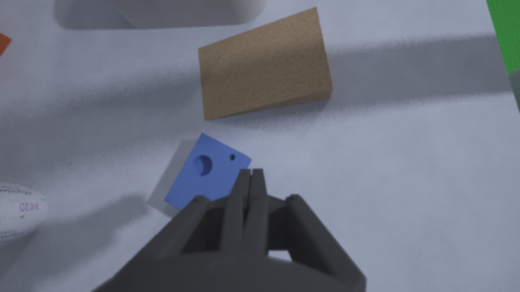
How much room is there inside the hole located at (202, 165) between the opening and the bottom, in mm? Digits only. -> 11
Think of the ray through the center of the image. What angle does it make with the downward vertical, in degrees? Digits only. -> 14
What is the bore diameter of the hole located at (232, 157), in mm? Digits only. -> 6
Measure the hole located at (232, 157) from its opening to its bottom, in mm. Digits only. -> 8
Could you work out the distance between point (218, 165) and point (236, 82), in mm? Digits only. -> 97
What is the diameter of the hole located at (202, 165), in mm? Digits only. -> 21
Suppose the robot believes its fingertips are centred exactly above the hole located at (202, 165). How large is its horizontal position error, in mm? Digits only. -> 70
